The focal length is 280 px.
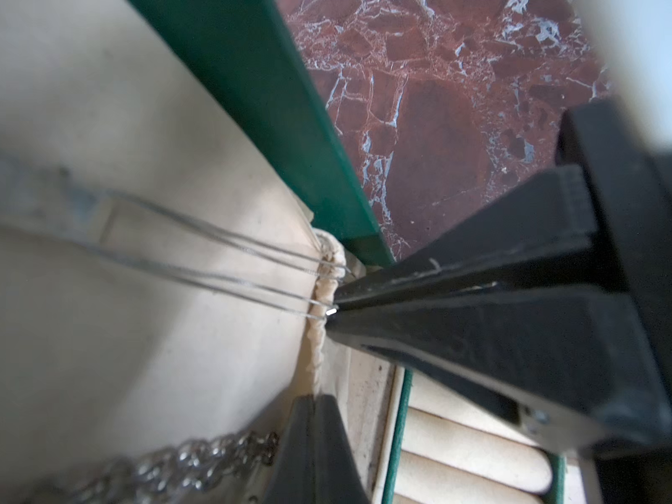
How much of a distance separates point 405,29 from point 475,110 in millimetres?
96

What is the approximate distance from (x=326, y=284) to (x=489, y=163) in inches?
7.53

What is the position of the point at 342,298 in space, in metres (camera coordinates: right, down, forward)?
(0.002, 0.015, 0.098)

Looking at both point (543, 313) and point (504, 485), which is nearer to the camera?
point (543, 313)

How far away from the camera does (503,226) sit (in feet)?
0.24

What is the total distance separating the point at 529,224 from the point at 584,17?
32.5cm

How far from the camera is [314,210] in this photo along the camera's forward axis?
0.310 feet

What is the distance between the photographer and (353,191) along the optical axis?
3.15 inches

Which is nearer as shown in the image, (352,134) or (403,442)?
(403,442)

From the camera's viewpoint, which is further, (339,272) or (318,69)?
(318,69)

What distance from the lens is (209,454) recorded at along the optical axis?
0.209ft

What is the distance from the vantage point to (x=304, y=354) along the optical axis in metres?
0.09

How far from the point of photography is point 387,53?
0.25 meters

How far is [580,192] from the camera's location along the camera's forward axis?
6.5 centimetres

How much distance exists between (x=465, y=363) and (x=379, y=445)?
81mm

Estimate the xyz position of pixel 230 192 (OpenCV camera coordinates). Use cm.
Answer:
(-2.4, -1.3, 6.2)

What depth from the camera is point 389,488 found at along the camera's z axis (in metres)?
0.12

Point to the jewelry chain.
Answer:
(244, 284)

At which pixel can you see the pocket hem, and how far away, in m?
(322, 345), 0.097 m
